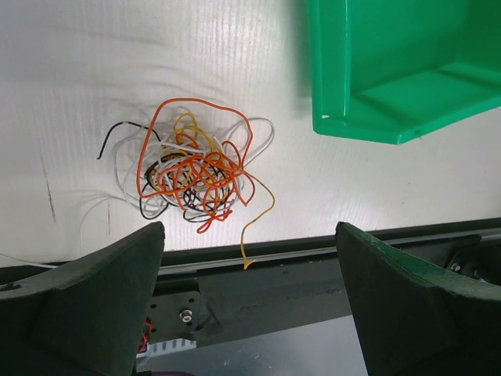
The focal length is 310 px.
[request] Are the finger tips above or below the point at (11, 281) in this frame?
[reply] Above
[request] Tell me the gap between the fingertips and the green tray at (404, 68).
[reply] About 23.2 cm
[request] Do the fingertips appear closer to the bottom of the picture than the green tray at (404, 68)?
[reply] Yes
